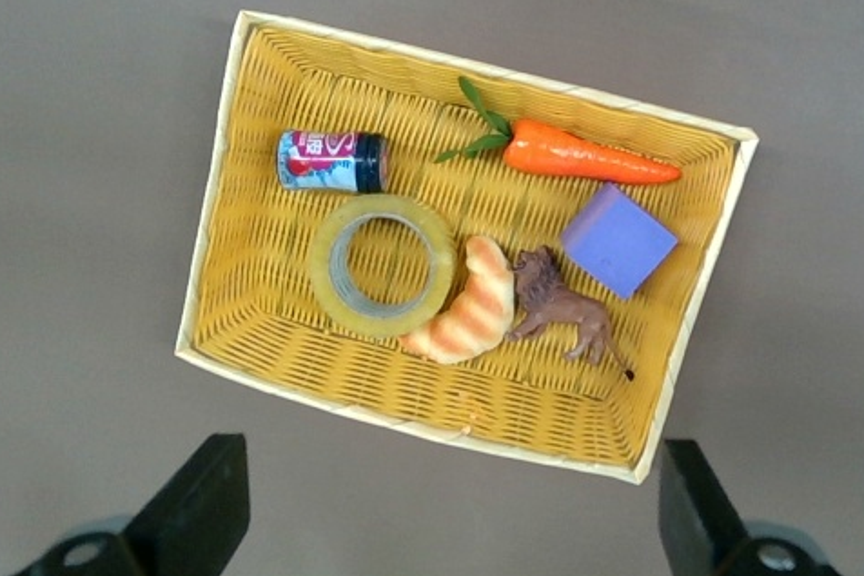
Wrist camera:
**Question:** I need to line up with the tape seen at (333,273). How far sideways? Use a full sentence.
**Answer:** Measured sideways from the fingers, the position of the tape seen at (333,273) is 12.2 centimetres left.

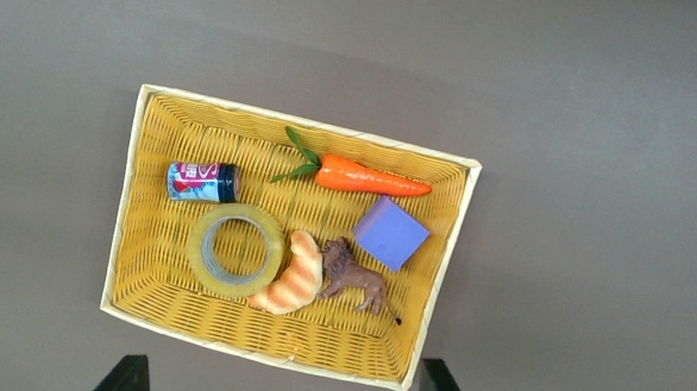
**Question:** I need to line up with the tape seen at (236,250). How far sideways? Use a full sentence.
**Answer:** Measured sideways from the fingers, the position of the tape seen at (236,250) is 9.3 centimetres left.

